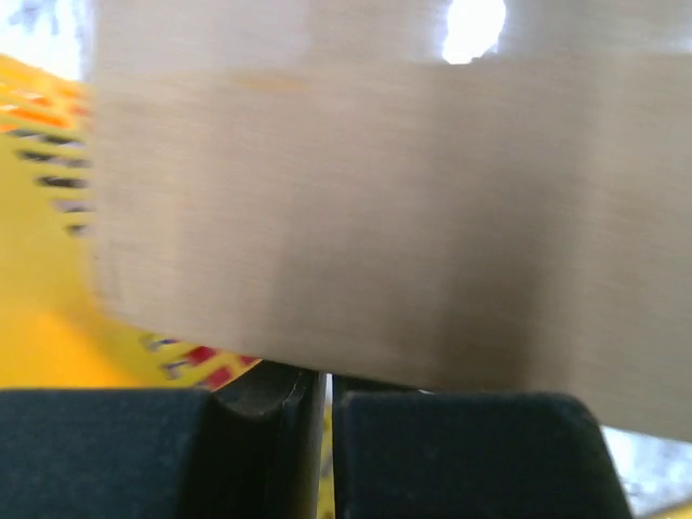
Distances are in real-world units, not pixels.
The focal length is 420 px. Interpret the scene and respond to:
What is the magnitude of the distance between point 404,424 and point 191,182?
0.218 feet

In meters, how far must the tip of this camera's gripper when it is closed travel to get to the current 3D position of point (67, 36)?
0.324

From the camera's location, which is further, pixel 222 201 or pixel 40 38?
pixel 40 38

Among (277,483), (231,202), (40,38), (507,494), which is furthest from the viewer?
(40,38)

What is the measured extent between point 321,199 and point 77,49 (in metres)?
0.343

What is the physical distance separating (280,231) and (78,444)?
0.051 meters

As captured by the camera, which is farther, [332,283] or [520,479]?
[332,283]

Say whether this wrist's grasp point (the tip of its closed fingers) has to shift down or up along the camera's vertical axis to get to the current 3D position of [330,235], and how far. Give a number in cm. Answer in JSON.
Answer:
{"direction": "up", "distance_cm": 2.4}

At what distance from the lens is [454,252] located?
0.071 m

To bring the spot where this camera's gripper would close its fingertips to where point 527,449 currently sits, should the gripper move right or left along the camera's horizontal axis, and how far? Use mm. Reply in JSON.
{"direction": "right", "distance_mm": 20}

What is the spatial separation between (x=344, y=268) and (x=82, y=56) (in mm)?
344

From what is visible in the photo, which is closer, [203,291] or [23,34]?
[203,291]

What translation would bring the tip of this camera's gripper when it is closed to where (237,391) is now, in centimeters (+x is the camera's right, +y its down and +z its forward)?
(-1.4, 0.4, -7.2)

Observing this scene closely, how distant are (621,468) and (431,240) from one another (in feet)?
0.794

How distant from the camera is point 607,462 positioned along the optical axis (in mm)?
32

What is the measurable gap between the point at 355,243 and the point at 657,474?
0.254 m

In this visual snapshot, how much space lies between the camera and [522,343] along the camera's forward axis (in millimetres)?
71

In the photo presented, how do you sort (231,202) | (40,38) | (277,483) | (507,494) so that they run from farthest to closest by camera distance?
(40,38) → (231,202) → (277,483) → (507,494)

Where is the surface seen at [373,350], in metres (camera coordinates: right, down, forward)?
(0.005, 0.016, 0.079)

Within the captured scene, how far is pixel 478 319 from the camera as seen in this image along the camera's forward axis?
72 millimetres

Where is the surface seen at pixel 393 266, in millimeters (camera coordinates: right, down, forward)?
(8, 0, 74)

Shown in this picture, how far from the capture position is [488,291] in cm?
7.1

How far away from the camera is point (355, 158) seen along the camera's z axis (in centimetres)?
7.2

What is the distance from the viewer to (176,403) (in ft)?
0.110

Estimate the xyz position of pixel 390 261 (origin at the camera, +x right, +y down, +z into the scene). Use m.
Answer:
(0.007, -0.001, 0.074)

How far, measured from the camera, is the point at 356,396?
0.034m

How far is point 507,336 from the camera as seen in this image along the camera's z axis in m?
0.071
